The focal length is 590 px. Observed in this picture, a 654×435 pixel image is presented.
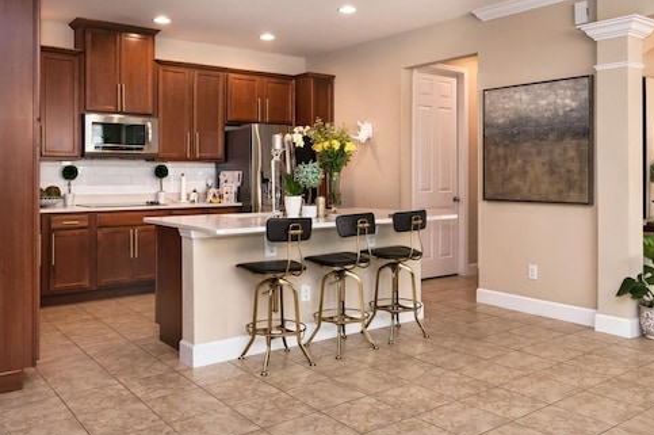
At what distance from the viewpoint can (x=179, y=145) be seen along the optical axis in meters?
6.55

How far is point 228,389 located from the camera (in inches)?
136

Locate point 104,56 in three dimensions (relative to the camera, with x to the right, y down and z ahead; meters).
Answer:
(-2.20, -1.60, 5.97)

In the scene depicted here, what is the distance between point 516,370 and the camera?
369cm

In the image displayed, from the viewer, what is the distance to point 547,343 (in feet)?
14.0

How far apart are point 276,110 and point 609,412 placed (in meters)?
5.21

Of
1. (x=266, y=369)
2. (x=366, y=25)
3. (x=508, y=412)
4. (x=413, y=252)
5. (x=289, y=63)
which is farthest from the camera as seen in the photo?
(x=289, y=63)

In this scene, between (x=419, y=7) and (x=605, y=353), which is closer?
(x=605, y=353)

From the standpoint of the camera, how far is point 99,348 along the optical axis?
4.33 metres

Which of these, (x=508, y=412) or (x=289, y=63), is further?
(x=289, y=63)

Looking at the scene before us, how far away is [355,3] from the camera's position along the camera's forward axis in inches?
204

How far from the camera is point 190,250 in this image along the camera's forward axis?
12.8 feet

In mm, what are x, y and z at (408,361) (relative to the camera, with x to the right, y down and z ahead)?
(539, 947, 3934)

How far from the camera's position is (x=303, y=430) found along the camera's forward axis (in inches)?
113

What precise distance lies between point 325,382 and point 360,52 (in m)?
4.40

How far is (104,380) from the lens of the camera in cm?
367

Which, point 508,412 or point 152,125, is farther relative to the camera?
point 152,125

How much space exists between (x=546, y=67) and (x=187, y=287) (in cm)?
339

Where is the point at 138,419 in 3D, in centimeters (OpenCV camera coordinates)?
(-94, 101, 306)

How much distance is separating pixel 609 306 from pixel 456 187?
2.88 m

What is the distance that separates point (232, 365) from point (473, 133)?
4.52 m

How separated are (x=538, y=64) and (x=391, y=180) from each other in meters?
2.15

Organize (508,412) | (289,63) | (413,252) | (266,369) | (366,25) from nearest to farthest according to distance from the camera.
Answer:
(508,412), (266,369), (413,252), (366,25), (289,63)
